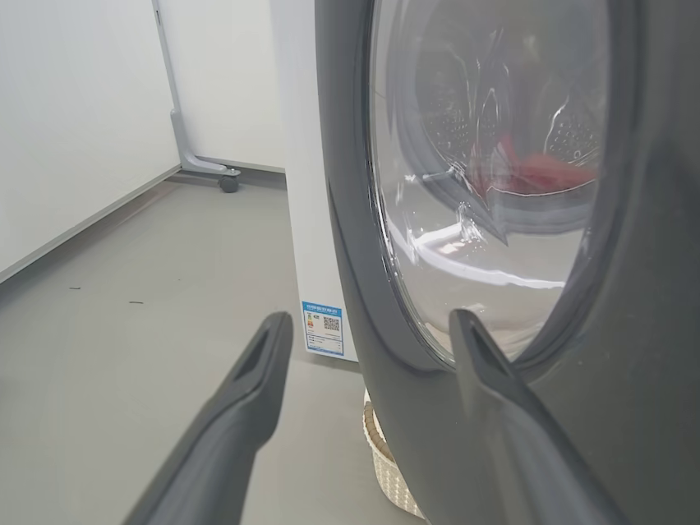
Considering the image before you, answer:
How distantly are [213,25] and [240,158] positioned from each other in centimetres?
32.6

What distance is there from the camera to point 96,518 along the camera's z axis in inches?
16.03

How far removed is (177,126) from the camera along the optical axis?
1.166 m

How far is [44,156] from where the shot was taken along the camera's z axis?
832 millimetres

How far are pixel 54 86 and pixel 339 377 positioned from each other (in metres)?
0.819

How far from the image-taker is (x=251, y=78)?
1023mm

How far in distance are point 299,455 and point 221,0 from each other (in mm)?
1004

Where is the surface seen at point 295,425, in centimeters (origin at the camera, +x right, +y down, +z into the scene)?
(-7.2, 21.7, 53.0)

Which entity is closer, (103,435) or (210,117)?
(103,435)

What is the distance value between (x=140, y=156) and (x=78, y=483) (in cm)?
85.7

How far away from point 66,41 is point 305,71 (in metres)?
0.727

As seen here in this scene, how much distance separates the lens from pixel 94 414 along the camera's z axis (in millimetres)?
497

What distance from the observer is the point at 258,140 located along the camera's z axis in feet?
3.618

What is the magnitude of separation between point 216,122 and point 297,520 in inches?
39.76

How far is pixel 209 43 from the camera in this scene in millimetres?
1024

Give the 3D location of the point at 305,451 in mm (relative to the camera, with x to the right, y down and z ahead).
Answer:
(-56, 241, 503)

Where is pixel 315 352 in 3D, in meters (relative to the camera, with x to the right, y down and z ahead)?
(-0.052, 0.143, 0.635)

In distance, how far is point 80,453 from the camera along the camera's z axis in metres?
0.457

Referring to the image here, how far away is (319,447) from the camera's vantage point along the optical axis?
51.0cm

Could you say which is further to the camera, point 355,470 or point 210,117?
point 210,117
